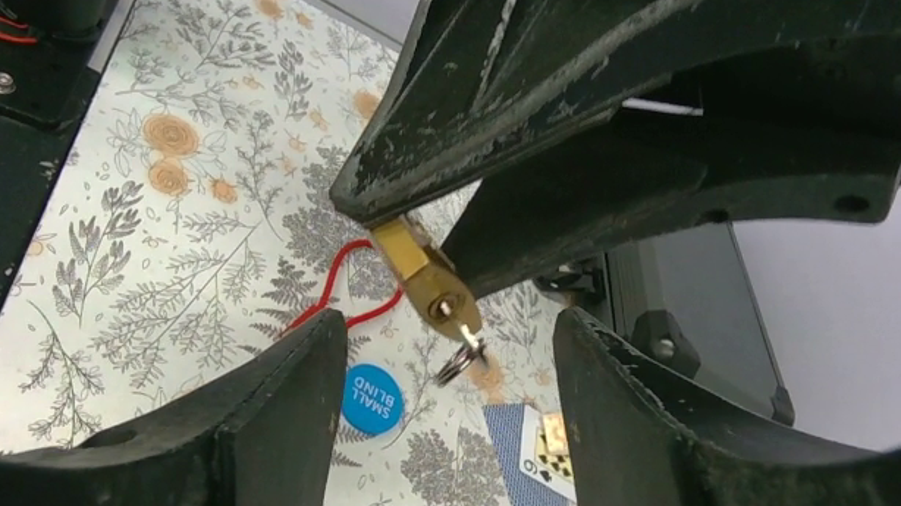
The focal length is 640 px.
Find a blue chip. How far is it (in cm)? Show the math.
Pixel: (370, 396)
Opposite edges: (367, 433), (379, 367)
Size in the image = √((379 - 367)² + (433 - 367)²) = 67 px
Actual size ≈ 4.8 cm
Distance from the camera = focal length × actual size / size in the image = 640 × 4.8 / 67 = 45.9 cm
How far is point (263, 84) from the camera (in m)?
0.555
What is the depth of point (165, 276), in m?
0.400
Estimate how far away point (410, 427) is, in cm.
45.2
